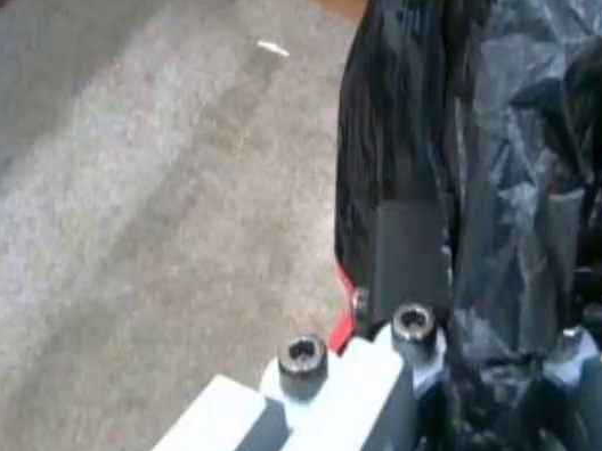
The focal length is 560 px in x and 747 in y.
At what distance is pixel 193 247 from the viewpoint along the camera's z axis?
0.664 m

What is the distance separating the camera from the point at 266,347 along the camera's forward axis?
61.6 centimetres

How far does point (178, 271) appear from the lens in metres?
0.646

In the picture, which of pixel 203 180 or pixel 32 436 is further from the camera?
pixel 203 180

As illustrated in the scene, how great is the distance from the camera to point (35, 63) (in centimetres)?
76.9

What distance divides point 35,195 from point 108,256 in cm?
10.3

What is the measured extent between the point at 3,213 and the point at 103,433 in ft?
0.748

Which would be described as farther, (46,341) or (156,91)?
(156,91)

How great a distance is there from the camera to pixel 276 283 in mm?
658

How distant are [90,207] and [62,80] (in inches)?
6.61

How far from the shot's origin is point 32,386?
0.561 metres

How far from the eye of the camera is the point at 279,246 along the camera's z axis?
0.682 meters

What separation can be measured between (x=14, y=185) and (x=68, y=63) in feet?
0.547

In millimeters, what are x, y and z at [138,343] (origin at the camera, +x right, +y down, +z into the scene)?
(-160, 88, 598)

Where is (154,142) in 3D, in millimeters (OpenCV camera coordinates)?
(-180, -79, 732)

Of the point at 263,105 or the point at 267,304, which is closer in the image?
the point at 267,304

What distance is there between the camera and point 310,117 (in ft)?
2.609
